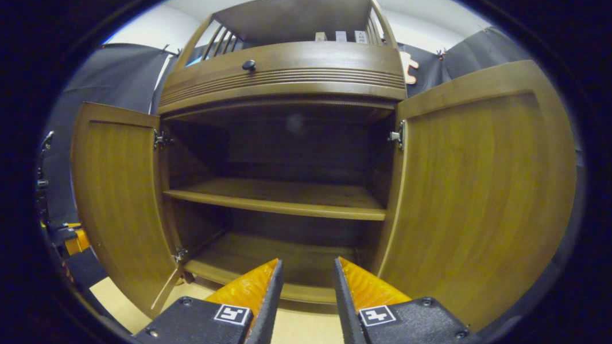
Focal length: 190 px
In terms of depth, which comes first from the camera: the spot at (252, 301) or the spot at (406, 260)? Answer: spot at (252, 301)
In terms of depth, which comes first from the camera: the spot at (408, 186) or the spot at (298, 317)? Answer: spot at (408, 186)
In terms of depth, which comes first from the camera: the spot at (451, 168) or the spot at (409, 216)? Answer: spot at (451, 168)
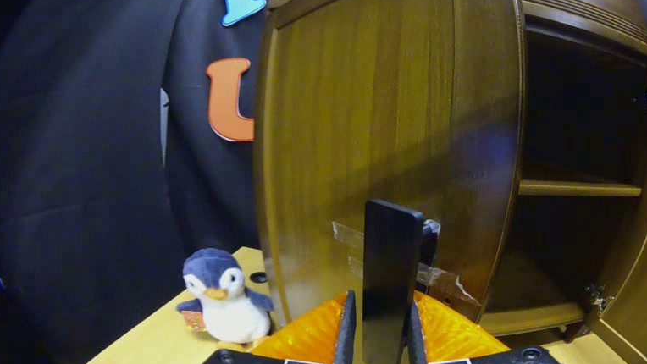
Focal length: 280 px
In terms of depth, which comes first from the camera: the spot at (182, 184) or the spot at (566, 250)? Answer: spot at (566, 250)
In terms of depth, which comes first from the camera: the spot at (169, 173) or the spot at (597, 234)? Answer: spot at (597, 234)
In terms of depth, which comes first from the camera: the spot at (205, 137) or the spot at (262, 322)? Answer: spot at (262, 322)
